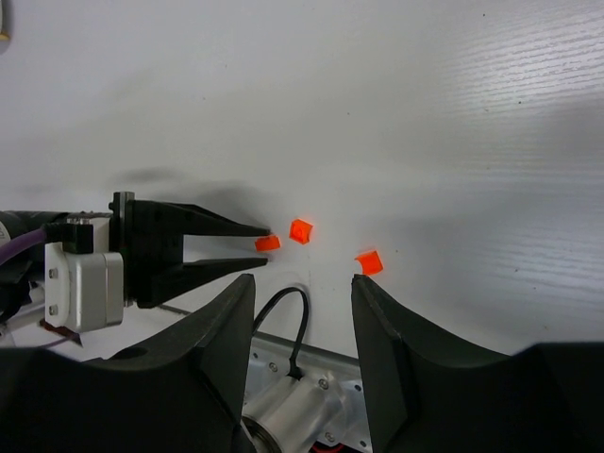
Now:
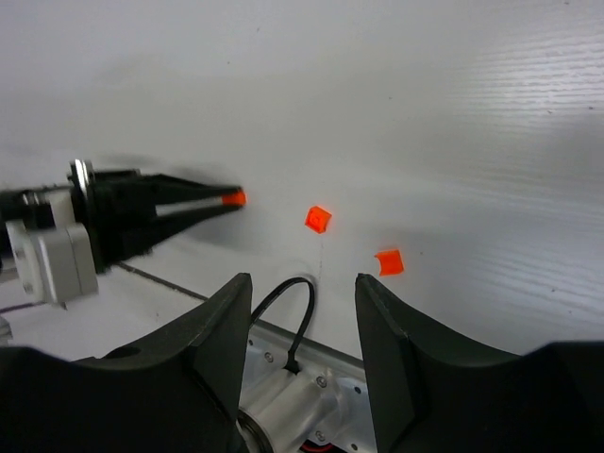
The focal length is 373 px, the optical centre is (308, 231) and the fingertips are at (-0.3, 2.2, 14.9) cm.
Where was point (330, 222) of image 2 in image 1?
[312, 233]
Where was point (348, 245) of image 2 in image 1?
[331, 252]
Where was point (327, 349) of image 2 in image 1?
[326, 352]
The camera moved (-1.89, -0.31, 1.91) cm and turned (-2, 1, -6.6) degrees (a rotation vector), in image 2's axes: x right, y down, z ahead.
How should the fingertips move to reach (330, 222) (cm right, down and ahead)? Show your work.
In image 1: (312, 233)
Lens distortion: small
Without the rotation = (312, 233) rotated by (2, -1, 6.6) degrees = (306, 220)
Parallax in x = 306 - 330 = -24 px
Pixels from centre = 306 - 308 = -2 px
Depth = (focal length × move right - pixels from centre × move ahead) / parallax = (373 × (-1.89) - (-2) × 1.91) / (-24) = (-704.97 - (-3.82)) / (-24) = -701.15 / (-24) = 29.2 cm
Right of the camera = (x - centre x) × depth / focal length = (330 - 308) × 29.2 / 373 = 1.7 cm
Down from the camera = (y - centre y) × depth / focal length = (222 - 231) × 29.2 / 373 = -0.7 cm
From the fingertips = (right, down, depth) - fingertips = (1.7, -0.7, 29.2) - (-0.3, 2.2, 14.9) = (2.0, -2.9, 14.3) cm
Between the fingers? no
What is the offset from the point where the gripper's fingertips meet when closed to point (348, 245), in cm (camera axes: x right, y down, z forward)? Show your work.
In image 1: (331, 252)
Lens distortion: small
Without the rotation = (331, 252) rotated by (2, -1, 6.6) degrees = (323, 241)
Parallax in x = 323 - 348 = -25 px
Pixels from centre = 323 - 308 = 15 px
Depth = (focal length × move right - pixels from centre × move ahead) / parallax = (373 × (-1.89) - 15 × 1.91) / (-25) = (-704.97 - 28.65) / (-25) = -733.62 / (-25) = 29.3 cm
Right of the camera = (x - centre x) × depth / focal length = (348 - 308) × 29.3 / 373 = 3.1 cm
Down from the camera = (y - centre y) × depth / focal length = (245 - 231) × 29.3 / 373 = 1.1 cm
From the fingertips = (right, down, depth) - fingertips = (3.1, 1.1, 29.3) - (-0.3, 2.2, 14.9) = (3.4, -1.1, 14.4) cm
Between the fingers? no
